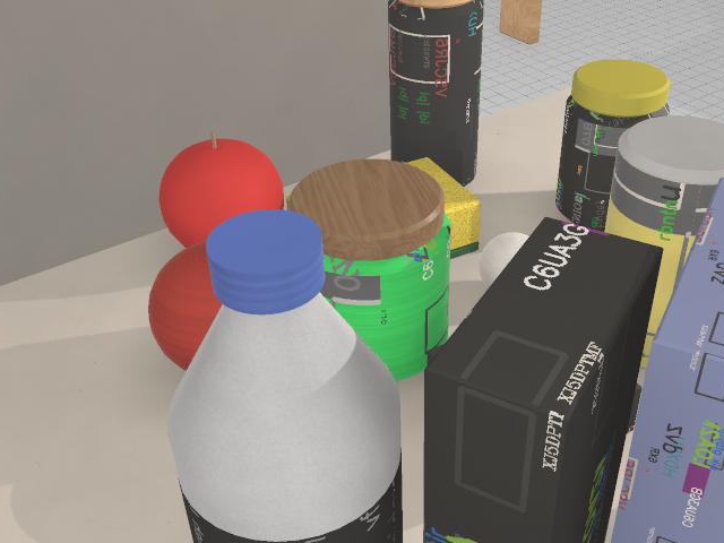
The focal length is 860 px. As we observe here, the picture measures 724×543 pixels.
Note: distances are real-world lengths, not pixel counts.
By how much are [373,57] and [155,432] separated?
625mm

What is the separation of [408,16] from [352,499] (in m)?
0.376

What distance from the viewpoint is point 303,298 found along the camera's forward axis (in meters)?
0.221

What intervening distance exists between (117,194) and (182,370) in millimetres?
435

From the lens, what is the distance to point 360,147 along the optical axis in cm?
101.3

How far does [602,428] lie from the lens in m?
0.248

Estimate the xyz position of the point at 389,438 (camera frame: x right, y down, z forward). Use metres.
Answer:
(0.008, 0.048, 0.246)

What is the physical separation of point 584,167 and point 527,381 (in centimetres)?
36.4

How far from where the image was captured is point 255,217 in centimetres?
23.3

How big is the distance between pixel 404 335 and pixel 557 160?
0.912ft

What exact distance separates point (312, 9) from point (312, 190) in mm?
506

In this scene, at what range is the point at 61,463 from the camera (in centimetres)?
42.4

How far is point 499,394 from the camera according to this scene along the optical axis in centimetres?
20.6

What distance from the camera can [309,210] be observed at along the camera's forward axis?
423 mm

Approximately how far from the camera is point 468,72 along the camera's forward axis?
565 mm

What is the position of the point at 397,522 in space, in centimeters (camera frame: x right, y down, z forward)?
(1.1, 8.0, 27.4)

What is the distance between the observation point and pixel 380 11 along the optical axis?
0.938 metres

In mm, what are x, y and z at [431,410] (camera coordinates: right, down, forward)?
(18, 36, 222)
